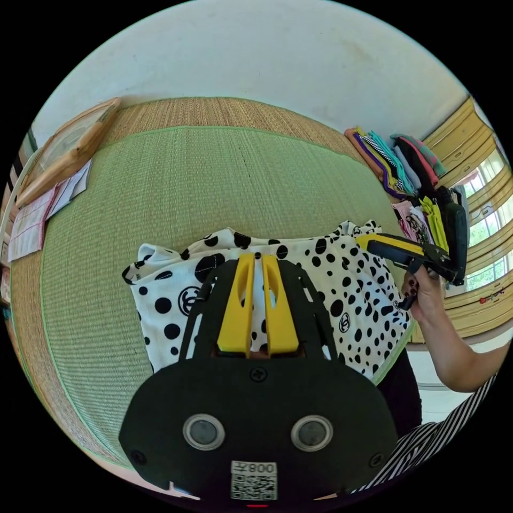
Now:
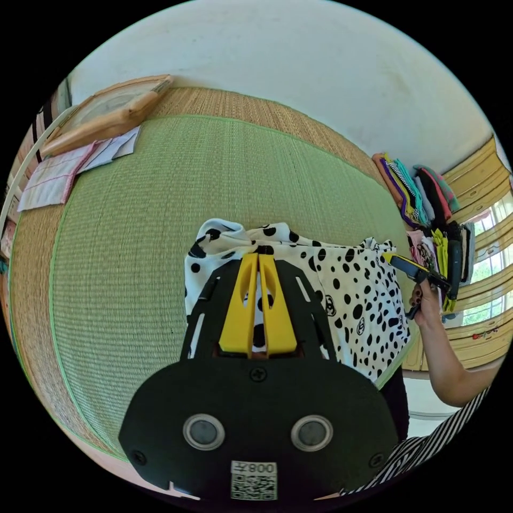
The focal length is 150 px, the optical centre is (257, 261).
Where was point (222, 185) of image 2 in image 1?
[163, 201]
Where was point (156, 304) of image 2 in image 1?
[119, 329]
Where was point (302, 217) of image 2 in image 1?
[254, 214]
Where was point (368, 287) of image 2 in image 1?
[347, 278]
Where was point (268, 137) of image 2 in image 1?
[215, 136]
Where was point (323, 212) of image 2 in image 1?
[281, 204]
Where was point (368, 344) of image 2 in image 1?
[358, 340]
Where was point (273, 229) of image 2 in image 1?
[215, 238]
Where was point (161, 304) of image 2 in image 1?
[123, 328]
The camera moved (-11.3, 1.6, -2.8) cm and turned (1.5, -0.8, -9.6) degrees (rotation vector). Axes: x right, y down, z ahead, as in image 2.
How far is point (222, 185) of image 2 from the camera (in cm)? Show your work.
In image 1: (163, 201)
Lens distortion: too large to triangulate
Estimated depth ~ 34.8 cm
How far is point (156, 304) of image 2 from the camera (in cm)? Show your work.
In image 1: (119, 329)
Lens distortion: too large to triangulate
Estimated depth ~ 23.8 cm
